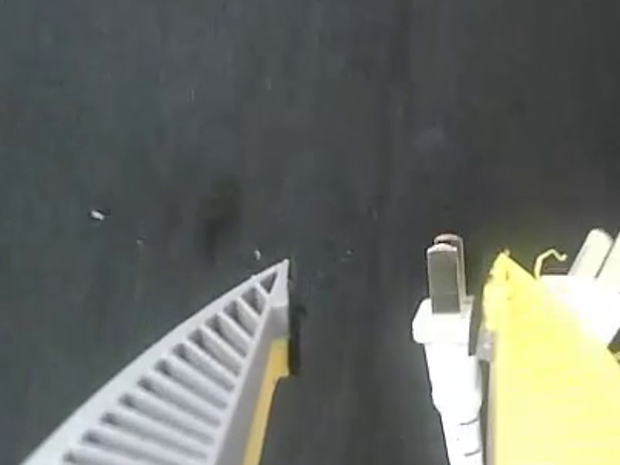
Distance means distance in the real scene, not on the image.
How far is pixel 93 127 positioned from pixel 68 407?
0.06 m

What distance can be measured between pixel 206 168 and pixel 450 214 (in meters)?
0.06

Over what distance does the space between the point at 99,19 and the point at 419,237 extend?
8.9 cm

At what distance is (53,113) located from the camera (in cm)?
16.6

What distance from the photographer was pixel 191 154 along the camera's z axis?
16.0 cm

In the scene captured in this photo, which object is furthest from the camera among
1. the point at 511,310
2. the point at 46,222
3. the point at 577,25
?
the point at 46,222

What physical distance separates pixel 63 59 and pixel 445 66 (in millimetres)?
88

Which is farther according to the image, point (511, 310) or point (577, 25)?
point (577, 25)

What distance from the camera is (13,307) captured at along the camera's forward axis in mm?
166

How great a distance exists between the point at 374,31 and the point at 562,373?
0.09 meters

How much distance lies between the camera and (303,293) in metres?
0.15

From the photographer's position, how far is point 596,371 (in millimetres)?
98

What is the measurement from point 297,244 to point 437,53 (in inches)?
2.05

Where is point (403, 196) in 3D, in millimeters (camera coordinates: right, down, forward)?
(20, -8, 151)

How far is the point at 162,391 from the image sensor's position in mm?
99

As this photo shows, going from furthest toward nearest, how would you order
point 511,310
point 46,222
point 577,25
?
point 46,222, point 577,25, point 511,310

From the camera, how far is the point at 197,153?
0.525ft

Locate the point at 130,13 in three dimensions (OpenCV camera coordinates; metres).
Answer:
(-0.041, -0.051, 0.163)

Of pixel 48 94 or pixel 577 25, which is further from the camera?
pixel 48 94

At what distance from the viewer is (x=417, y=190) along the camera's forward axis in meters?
0.15

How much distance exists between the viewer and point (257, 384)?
0.11m

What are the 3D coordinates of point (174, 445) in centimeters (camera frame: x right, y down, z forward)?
(-1.7, 2.6, 9.0)
